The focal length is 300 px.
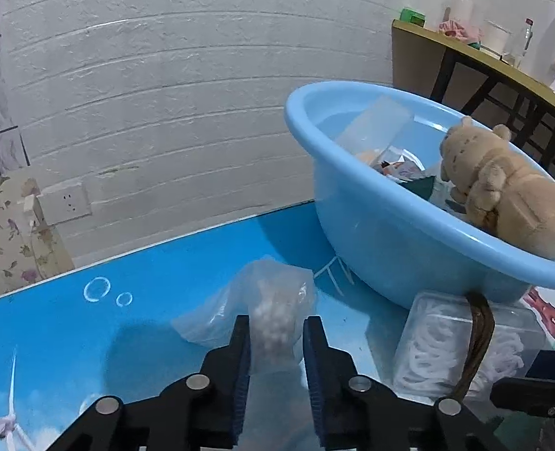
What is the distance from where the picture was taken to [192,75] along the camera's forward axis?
1.757ft

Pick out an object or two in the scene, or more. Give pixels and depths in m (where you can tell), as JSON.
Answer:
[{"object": "blue basin", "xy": [397, 253], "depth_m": 0.142}, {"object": "plush toy", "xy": [514, 204], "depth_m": 0.108}, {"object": "lidded clear box", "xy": [446, 350]}]

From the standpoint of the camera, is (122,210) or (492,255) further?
(122,210)

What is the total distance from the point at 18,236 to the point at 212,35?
62.4 centimetres

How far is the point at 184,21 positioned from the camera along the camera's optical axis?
44.9 centimetres

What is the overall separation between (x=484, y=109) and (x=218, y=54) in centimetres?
124.0

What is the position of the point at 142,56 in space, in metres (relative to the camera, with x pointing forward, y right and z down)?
(0.457, -0.249, -0.321)

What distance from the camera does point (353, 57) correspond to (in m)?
0.678

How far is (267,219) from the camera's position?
0.782ft

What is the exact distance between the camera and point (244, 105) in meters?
0.641

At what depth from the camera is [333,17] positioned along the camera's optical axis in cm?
57.3

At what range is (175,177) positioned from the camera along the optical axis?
2.202 feet

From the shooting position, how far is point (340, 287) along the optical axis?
19.4 centimetres

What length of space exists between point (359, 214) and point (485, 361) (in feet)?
0.338

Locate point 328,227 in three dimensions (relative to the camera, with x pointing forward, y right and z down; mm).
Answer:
(198, 34, 1)

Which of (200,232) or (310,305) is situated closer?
(310,305)

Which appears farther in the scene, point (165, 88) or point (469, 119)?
point (165, 88)

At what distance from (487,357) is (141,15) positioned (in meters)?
0.633
